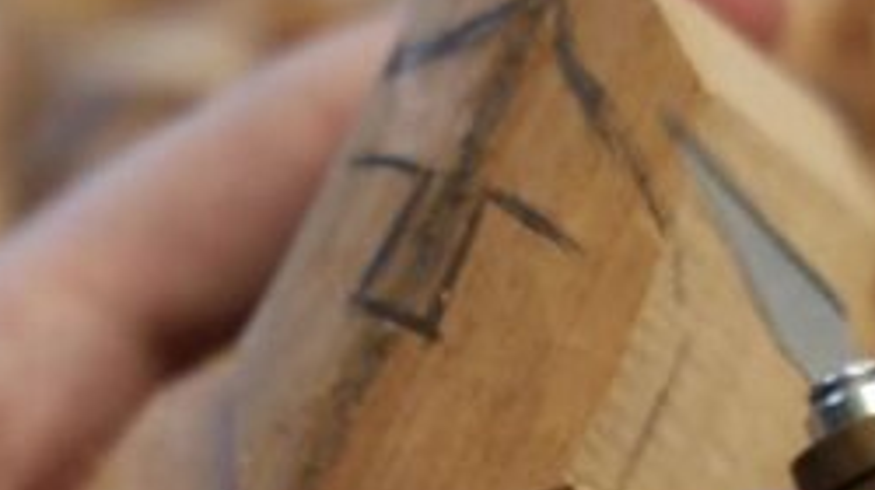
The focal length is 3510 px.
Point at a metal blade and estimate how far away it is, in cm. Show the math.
Position in the image: (771, 267)
Edges: (670, 117), (838, 365)
Span in the image = √((838 − 670)² + (365 − 117)²) = 300 px
Physical span ≈ 2.8 cm
Distance = focal length × physical span ÷ span in the image = 3510 × 2.8 ÷ 300 = 32.8 cm
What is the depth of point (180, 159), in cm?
42.7
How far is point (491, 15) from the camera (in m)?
0.32
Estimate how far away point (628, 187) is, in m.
0.32
